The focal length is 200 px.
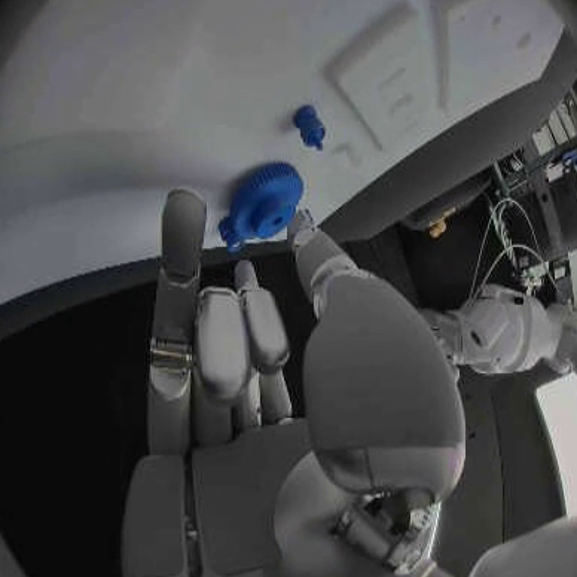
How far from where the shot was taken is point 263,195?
0.432 ft

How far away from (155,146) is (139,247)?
0.076 m

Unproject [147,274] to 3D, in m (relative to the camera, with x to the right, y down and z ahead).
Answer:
(-0.142, -0.013, 0.176)

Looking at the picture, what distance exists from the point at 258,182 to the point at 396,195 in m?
0.341

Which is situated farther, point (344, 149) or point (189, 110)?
point (344, 149)

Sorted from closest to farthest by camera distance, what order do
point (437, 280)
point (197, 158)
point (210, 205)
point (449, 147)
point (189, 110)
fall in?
1. point (189, 110)
2. point (197, 158)
3. point (210, 205)
4. point (449, 147)
5. point (437, 280)

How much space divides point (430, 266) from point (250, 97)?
2894mm

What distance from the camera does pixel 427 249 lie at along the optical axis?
7.461 feet

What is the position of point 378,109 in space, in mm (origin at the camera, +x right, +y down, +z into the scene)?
(60, -99, 110)

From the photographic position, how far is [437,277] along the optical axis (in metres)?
2.211

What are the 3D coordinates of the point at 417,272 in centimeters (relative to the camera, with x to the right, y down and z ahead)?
(172.2, -19.1, 237.9)

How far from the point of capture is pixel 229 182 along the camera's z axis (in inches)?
4.89

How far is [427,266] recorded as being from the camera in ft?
7.522

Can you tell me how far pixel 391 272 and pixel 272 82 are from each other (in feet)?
6.323

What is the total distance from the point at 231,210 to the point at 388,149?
0.158 meters

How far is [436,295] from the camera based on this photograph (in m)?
2.238

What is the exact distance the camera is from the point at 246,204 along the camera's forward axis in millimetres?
132

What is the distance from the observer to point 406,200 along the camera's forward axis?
0.423 meters

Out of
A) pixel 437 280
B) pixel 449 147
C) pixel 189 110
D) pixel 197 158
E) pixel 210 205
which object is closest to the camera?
pixel 189 110

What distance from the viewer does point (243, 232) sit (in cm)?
15.4

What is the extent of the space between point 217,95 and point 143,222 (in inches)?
3.11

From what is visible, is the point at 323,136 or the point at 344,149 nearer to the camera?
the point at 323,136

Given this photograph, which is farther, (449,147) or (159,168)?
(449,147)
